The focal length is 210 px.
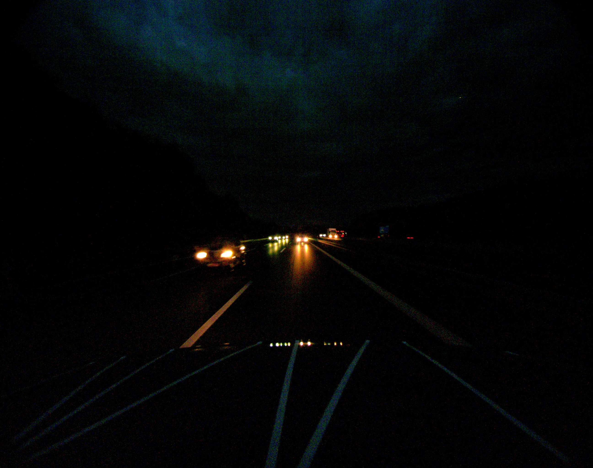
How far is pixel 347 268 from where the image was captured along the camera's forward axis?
979 cm

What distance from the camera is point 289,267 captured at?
10.4 meters

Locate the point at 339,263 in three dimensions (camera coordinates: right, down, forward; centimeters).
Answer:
(228, 148, 1139)

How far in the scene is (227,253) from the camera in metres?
8.81

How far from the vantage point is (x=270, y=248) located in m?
25.2

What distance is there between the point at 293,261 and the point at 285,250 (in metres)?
8.64

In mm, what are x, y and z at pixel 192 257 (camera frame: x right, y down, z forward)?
(-8655, 1739, 17068)

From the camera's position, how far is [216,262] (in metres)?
8.52

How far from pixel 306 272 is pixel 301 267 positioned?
1337 millimetres

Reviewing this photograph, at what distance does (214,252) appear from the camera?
8883mm

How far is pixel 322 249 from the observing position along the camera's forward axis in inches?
852

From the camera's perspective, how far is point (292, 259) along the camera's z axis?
539 inches

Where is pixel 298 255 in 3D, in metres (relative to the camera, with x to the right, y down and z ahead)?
(0.10, 1.48, 15.90)

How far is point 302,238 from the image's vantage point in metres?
39.6
